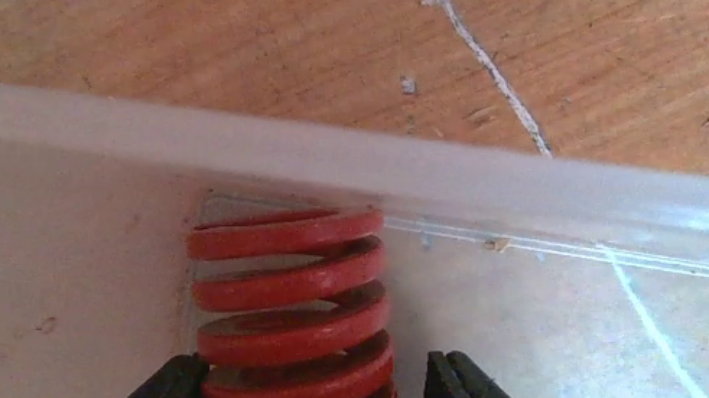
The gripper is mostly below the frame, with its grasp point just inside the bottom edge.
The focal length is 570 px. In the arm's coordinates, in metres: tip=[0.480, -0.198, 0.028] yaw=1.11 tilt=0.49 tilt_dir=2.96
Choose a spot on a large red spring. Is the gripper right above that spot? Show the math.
Large red spring: at (295, 364)
Spot straight below the gripper: (315, 379)
Gap right in the image ≈ 0.000 m
Gap up in the image ≈ 0.008 m
Image right, in the arm's axes = (cos(yaw), sin(yaw)) = (cos(1.11), sin(1.11)) = (0.445, 0.896)
Image up, in the arm's axes = (-sin(yaw), cos(yaw)) = (-0.896, 0.445)
Move = gap right · image right + gap up · image up = 0.000 · (0.445, 0.896) + 0.008 · (-0.896, 0.445) = (-0.007, 0.004) m
Target = tip + move = (0.480, -0.198) + (-0.007, 0.004) = (0.473, -0.194) m
Distance to move = √((-0.007)² + 0.004²) = 0.008 m
Lined up (within 0.02 m)? 0.008 < 0.02, so yes
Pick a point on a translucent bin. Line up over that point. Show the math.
Translucent bin: at (418, 167)
Spot straight below the gripper: (315, 379)
Gap right in the image ≈ 0.018 m
Gap up in the image ≈ 0.036 m
Image right, in the arm's axes = (cos(yaw), sin(yaw)) = (cos(1.11), sin(1.11)) = (0.445, 0.896)
Image up, in the arm's axes = (-sin(yaw), cos(yaw)) = (-0.896, 0.445)
Move = gap right · image right + gap up · image up = 0.018 · (0.445, 0.896) + 0.036 · (-0.896, 0.445) = (-0.024, 0.032) m
Target = tip + move = (0.480, -0.198) + (-0.024, 0.032) = (0.456, -0.166) m
Distance to move = √((-0.024)² + 0.032²) = 0.040 m
Lined up already (within 0.02 m)? 0.040 ≥ 0.02, so no
